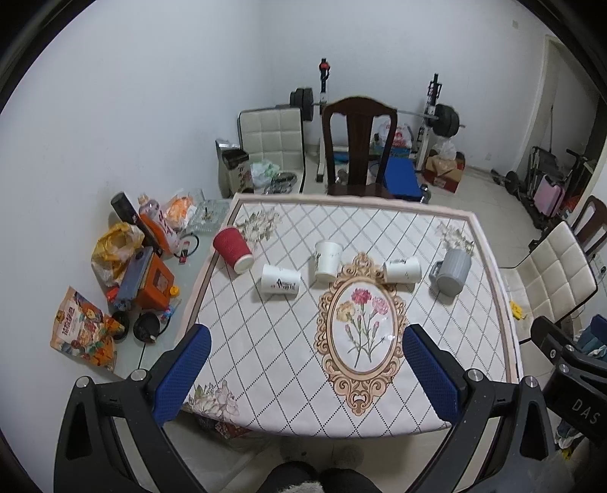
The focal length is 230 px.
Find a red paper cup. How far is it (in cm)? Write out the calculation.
Position in the image: (232, 250)
Edge pixels: (220, 230), (248, 269)
Size in pixels = √((248 − 220)² + (269 − 230)²) = 48 px
Physical size ≈ 12.9 cm
Distance = focal length × physical size ÷ size in pixels = 230 × 12.9 ÷ 48 = 61.8 cm
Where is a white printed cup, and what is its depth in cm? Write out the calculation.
Position in the image: (279, 280)
Edge pixels: (261, 277), (300, 286)
Size in pixels = √((300 − 261)² + (286 − 277)²) = 40 px
Physical size ≈ 9.1 cm
Distance = focal length × physical size ÷ size in pixels = 230 × 9.1 ÷ 40 = 52.3 cm
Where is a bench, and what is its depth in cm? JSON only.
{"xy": [265, 364], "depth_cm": 46.4}
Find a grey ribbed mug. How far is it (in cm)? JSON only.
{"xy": [451, 271], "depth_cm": 49.5}
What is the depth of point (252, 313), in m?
0.541
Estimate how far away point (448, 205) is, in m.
1.825
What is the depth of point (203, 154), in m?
0.957
